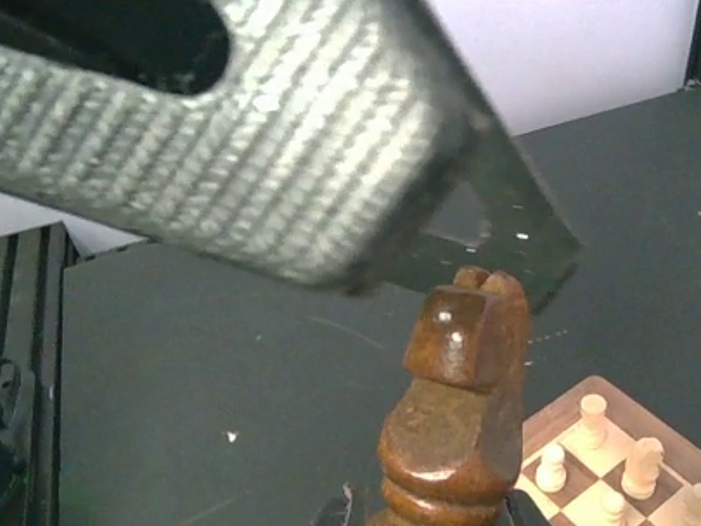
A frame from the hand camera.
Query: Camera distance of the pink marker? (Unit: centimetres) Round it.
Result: Not visible.
Query: Please report the distance between the lens and the dark knight. (Unit: centimetres) Round it.
Result: 7
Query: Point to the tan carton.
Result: No tan carton visible.
Query: From the camera, how far is the surface at (66, 495)? (Unit: centimetres) Round it.
Result: 42
